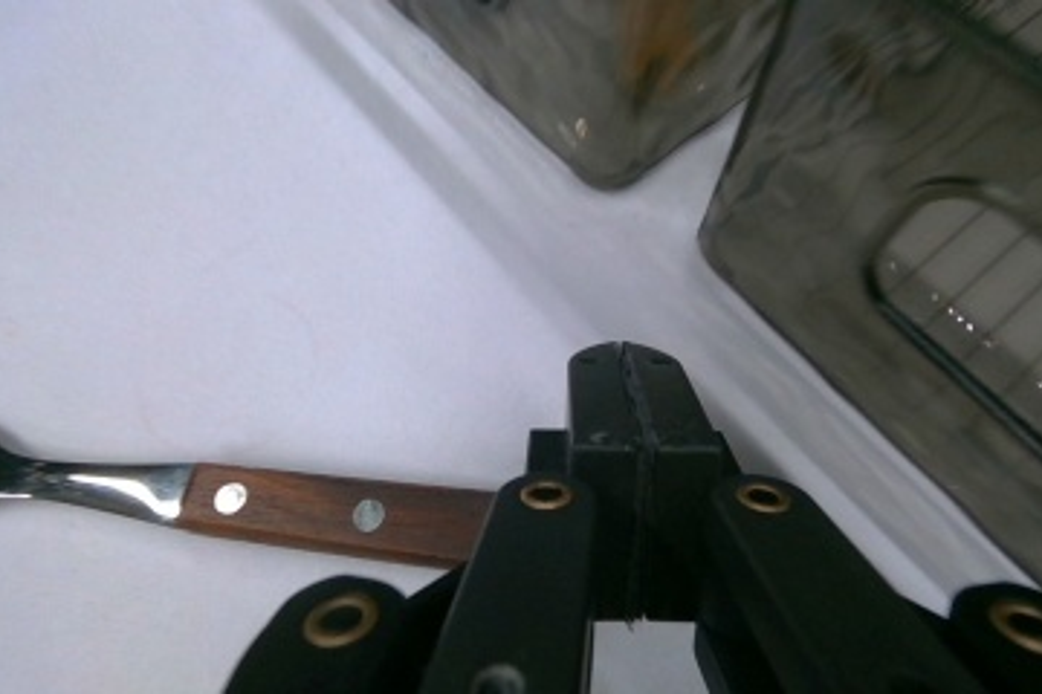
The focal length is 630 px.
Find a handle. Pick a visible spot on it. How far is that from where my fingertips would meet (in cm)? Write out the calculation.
Where the fingertips would meet: at (605, 384), depth ≈ 11.2 cm
Handle: at (392, 521), depth ≈ 11.5 cm
Ahead = object depth - fingertip depth = 11.5 - 11.2 = 0.3 cm
Right of the fingertips ≈ -3.9 cm
Down from the fingertips ≈ 2.6 cm
Distance = √(ahead² + right² + down²) = √(0.3² + (-3.9)² + 2.6²) = 4.7 cm
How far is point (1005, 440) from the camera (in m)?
0.102
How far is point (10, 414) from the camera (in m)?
0.133
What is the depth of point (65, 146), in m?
0.163
